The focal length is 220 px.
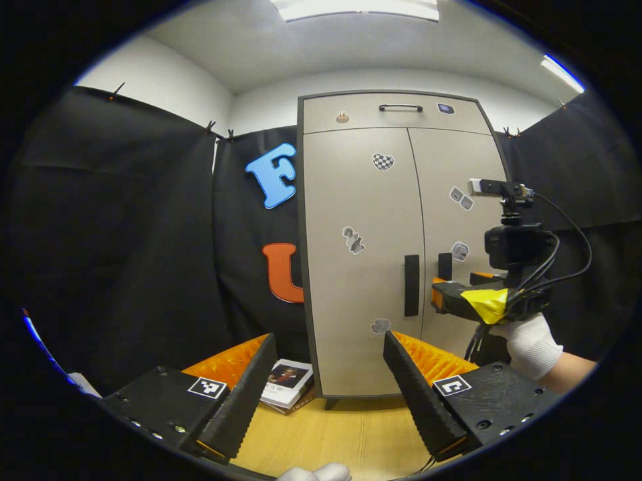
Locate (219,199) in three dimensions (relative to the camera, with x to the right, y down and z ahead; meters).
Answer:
(-0.450, -0.204, 0.851)

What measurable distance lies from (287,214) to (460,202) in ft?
2.061

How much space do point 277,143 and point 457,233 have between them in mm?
800

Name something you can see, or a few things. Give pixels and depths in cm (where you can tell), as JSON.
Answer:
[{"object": "wooden floor", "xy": [342, 435]}, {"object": "beige shoe cabinet", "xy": [362, 220], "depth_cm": 36.5}, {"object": "book", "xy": [287, 381]}, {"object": "dark vertical handle", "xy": [411, 285], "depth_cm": 34.4}]

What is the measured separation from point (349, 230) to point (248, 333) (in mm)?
785

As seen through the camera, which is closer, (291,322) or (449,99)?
(449,99)

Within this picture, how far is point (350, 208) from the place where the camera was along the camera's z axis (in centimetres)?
36.8

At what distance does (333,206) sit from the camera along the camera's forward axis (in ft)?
1.225

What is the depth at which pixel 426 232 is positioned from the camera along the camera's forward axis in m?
0.342

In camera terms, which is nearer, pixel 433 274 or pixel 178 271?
pixel 433 274

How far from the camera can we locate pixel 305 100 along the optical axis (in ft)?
1.267

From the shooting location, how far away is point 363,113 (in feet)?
1.189

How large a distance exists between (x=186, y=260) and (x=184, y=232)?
0.124 meters

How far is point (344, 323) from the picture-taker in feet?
1.218

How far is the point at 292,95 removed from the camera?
0.945 meters

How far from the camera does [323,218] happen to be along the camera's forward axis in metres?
0.377

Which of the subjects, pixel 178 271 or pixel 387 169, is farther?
pixel 178 271

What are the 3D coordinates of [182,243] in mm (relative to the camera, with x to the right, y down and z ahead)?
(-554, 11, 730)
